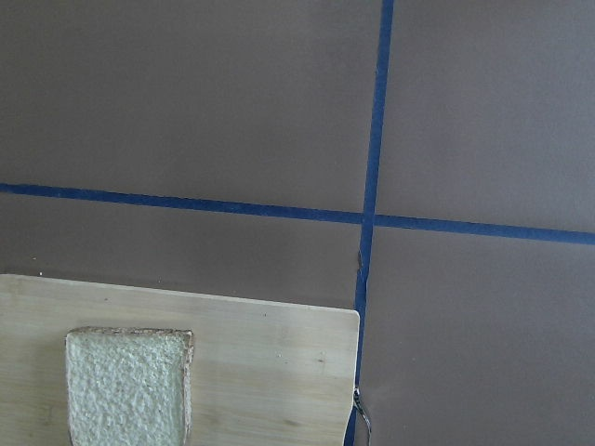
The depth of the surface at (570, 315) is 37.1 cm.
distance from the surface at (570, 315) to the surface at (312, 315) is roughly 22.3 cm
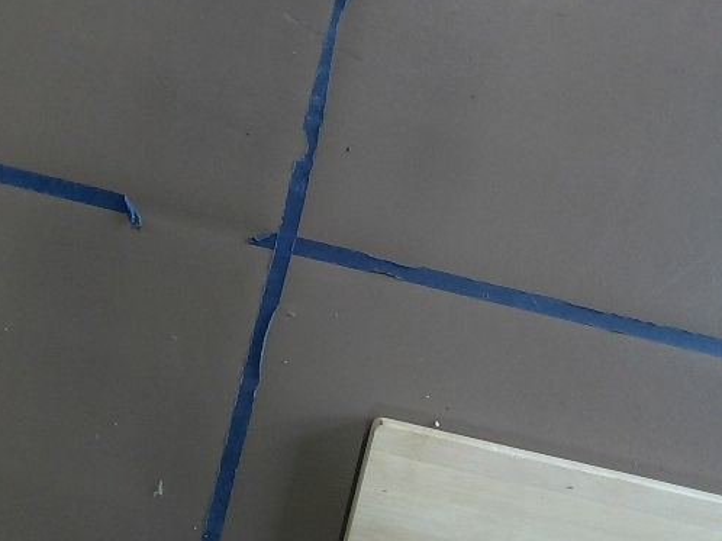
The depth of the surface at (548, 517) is 36.1 cm.
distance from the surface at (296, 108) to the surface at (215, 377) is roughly 15.4 cm
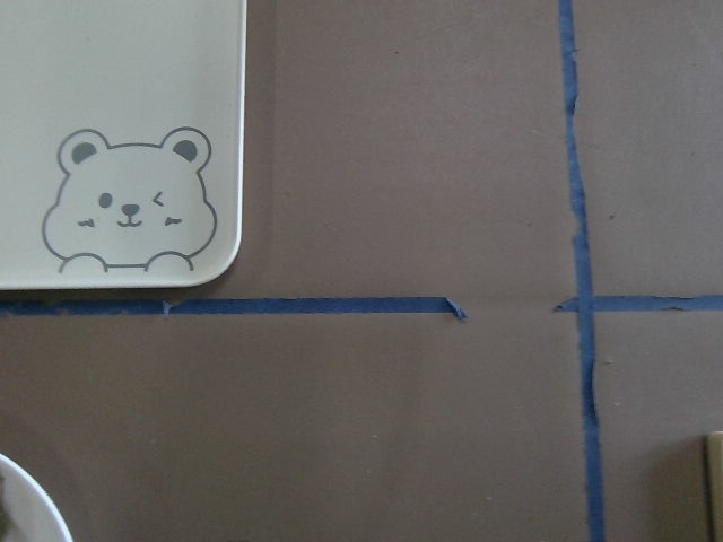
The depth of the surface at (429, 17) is 37.3 cm.
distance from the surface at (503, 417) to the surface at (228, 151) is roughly 24.8 cm
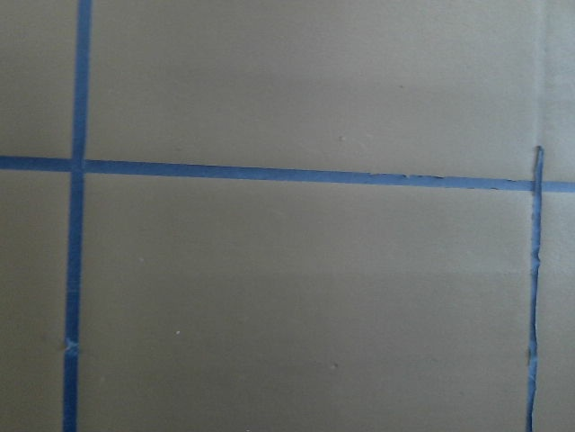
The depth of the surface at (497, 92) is 38.5 cm.
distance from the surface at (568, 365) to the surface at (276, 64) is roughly 39.3 cm
